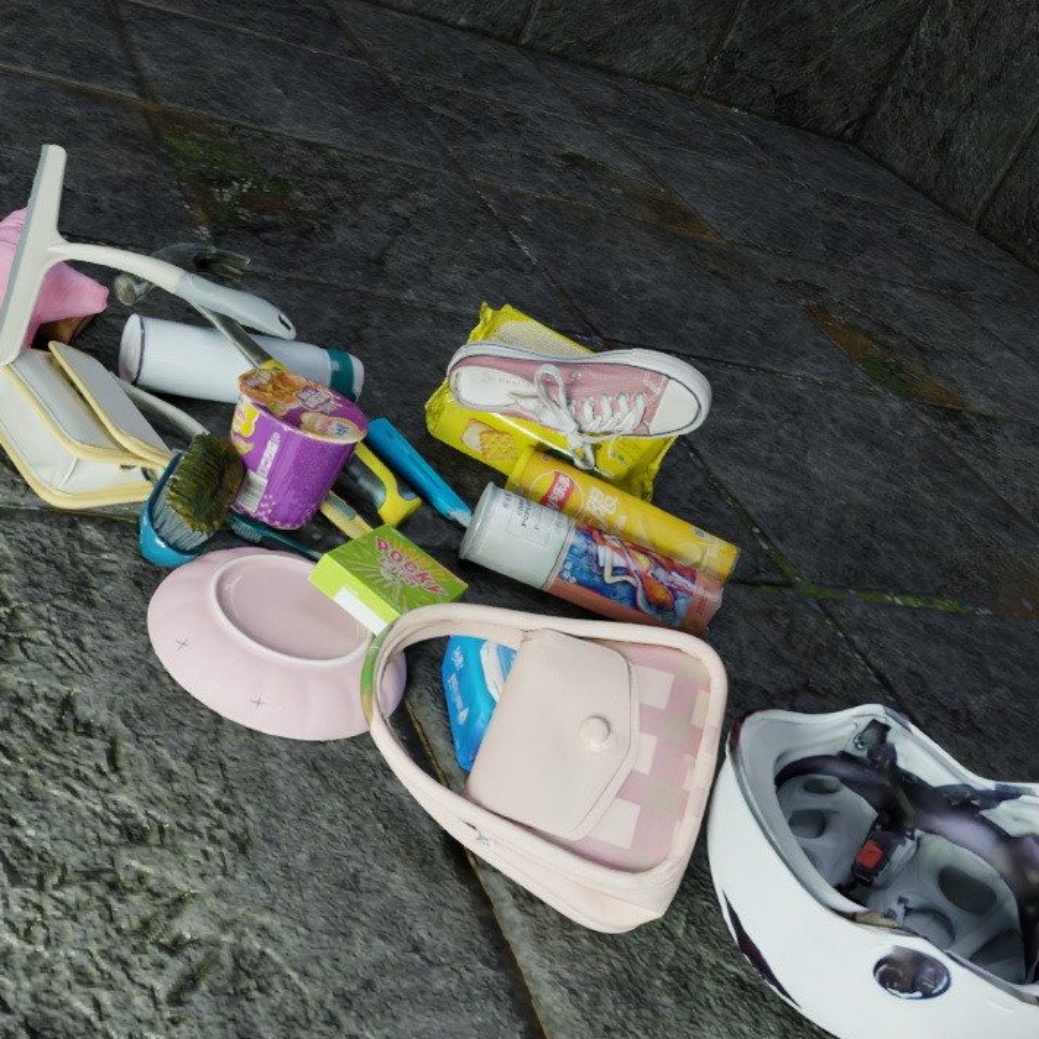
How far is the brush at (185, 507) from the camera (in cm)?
100.7
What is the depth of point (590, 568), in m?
1.104
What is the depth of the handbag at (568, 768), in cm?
86.8
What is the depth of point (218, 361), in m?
1.198
